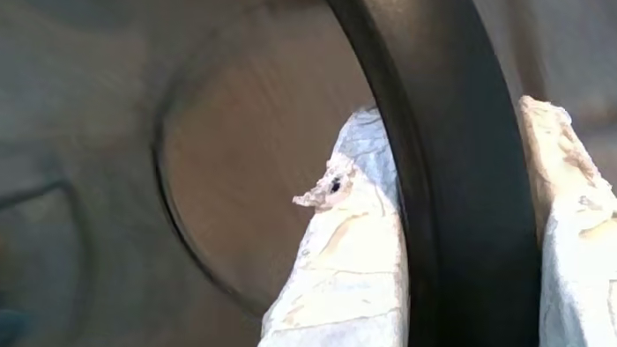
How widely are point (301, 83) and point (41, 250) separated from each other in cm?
34.9

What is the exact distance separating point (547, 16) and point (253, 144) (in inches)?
20.16

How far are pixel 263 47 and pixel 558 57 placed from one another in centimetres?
46.6

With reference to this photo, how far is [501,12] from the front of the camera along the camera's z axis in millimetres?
844

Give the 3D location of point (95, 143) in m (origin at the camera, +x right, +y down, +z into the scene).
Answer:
(-0.240, -0.036, 0.710)

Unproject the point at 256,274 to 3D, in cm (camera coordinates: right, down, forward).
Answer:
(-5.9, 12.3, 72.3)

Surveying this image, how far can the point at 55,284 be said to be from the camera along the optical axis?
0.679 metres

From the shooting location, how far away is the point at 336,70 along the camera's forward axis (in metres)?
0.770

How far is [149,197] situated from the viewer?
2.336 feet

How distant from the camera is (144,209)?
70.9 cm

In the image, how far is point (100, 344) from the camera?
683 millimetres

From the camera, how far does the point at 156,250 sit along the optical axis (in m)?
0.706

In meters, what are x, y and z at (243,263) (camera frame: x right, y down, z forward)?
(-0.075, 0.110, 0.722)

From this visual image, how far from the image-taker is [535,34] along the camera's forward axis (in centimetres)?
84.9

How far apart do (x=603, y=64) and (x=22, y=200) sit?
0.840 m

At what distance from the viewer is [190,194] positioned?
2.362 feet
